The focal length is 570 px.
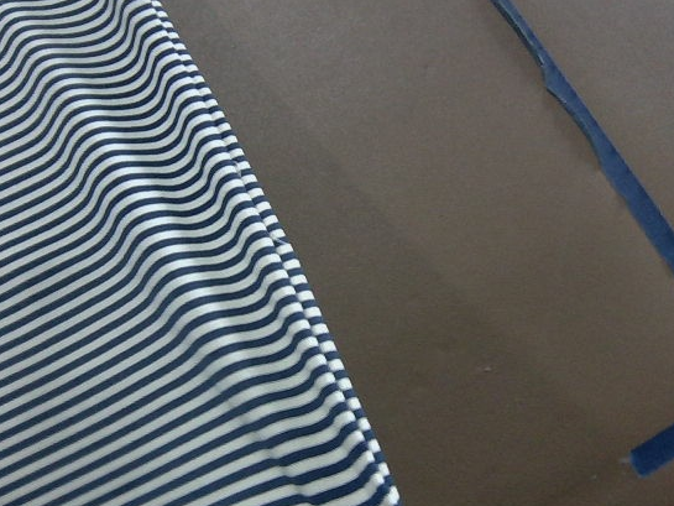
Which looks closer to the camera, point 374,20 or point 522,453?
point 522,453

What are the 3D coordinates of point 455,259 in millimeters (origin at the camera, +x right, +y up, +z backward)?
(48, -2, -230)

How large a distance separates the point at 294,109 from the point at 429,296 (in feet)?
0.32

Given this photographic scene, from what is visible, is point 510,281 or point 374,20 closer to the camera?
point 510,281

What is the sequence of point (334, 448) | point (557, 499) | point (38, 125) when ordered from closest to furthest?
point (334, 448)
point (557, 499)
point (38, 125)

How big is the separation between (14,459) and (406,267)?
6.15 inches

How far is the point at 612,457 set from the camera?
0.696ft

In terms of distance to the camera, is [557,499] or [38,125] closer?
[557,499]

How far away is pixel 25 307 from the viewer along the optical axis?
21.5 centimetres

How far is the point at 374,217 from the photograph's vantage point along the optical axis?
235 millimetres

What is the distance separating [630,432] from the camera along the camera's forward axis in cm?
21.3

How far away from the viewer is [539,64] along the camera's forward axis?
244mm

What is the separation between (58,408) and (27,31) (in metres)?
0.16

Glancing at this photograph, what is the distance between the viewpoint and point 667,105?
0.24 m

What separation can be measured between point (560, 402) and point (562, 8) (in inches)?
6.63

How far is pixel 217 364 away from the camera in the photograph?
0.639 feet

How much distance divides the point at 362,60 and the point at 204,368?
0.477 ft

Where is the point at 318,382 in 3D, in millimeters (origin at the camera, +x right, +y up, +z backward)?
(-6, -42, -185)

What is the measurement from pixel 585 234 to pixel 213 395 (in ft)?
0.51

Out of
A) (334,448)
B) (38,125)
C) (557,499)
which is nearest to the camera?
(334,448)

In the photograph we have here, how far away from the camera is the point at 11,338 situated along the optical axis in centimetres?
21.2

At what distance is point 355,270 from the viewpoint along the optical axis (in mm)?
231

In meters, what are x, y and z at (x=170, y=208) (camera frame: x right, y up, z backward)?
(-0.063, 0.017, -0.216)
